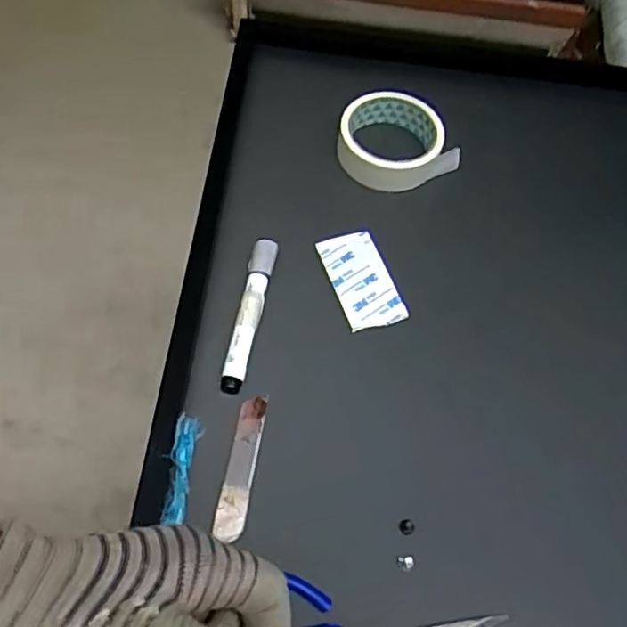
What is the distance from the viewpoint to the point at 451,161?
59.4cm

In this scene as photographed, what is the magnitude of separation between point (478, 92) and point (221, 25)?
2.120 meters

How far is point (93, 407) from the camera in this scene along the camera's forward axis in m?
1.466

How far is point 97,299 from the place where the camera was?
1613 mm

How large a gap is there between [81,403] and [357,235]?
1.109 m

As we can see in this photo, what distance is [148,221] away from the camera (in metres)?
1.720

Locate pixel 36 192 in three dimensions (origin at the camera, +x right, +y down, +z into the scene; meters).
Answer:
(-0.763, -0.332, 1.769)

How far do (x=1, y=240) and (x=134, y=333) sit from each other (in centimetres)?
47.5

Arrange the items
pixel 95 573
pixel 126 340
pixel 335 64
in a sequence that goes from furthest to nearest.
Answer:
1. pixel 126 340
2. pixel 335 64
3. pixel 95 573

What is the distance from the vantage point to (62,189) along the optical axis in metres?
1.792

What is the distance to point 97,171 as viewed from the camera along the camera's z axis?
1820mm

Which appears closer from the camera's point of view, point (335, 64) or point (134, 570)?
point (134, 570)

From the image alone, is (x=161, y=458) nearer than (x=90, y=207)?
Yes

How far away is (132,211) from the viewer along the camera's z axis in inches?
69.31

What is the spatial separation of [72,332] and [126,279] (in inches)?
7.42

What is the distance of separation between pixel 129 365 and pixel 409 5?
5.233ft

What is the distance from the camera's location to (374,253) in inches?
21.52

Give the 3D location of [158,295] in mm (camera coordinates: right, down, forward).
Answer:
(-381, -45, 1588)

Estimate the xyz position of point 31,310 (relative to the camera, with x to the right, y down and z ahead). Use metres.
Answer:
(-0.699, -0.008, 1.595)

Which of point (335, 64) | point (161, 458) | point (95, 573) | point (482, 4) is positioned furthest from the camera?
point (482, 4)

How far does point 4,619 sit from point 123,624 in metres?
0.045

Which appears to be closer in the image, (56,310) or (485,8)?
(56,310)

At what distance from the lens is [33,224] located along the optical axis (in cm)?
172.9
